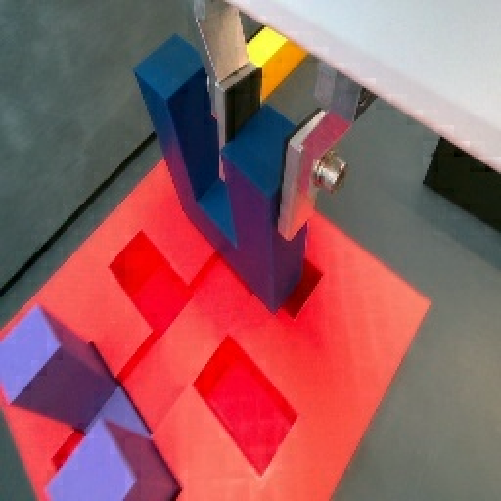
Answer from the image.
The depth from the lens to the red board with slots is 231mm.
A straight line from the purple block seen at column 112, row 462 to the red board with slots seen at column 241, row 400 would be 113mm long.
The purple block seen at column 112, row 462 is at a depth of 134mm.
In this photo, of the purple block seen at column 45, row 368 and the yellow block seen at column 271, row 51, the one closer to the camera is the purple block.
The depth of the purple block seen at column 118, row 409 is 207mm.
